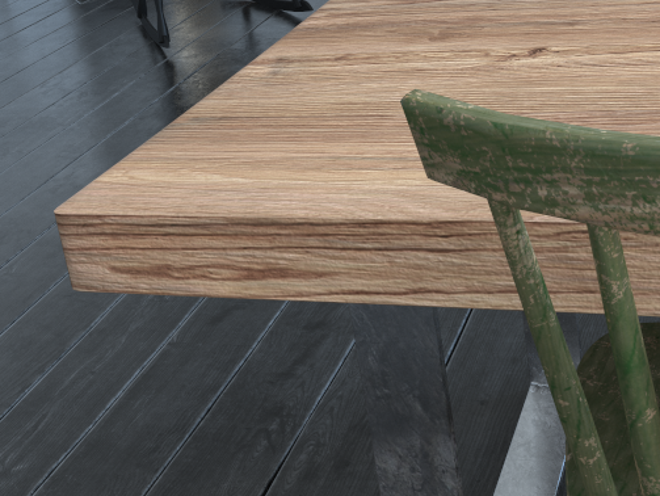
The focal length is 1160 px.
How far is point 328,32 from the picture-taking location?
45.0 inches

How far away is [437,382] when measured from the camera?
3.59ft

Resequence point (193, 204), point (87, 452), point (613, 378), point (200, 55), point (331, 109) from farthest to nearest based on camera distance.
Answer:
1. point (200, 55)
2. point (87, 452)
3. point (613, 378)
4. point (331, 109)
5. point (193, 204)

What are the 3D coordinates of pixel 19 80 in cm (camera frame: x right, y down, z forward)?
(-101, -54, 378)

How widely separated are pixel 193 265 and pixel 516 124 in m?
0.31

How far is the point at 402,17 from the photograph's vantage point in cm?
115

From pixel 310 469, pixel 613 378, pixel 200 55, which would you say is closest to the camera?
pixel 613 378

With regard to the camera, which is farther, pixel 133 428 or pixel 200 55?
pixel 200 55

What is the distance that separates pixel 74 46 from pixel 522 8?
3.18 metres

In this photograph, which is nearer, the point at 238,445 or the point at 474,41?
the point at 474,41

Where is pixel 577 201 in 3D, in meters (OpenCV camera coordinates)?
(0.12, -0.02, 0.56)

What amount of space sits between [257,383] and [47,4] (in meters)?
3.24

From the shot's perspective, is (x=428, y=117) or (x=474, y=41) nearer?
(x=428, y=117)

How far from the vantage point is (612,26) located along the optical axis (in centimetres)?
102

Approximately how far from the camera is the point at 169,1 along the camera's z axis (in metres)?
4.47

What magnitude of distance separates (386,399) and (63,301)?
1.32m

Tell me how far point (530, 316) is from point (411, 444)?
1.67 feet

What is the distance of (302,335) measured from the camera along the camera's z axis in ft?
6.74

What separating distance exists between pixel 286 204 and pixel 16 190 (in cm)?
225

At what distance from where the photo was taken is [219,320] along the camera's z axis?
7.03 feet

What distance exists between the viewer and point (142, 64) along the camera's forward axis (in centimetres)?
372

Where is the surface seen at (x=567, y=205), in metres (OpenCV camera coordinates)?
(0.12, -0.02, 0.57)

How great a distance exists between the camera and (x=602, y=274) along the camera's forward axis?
58 centimetres
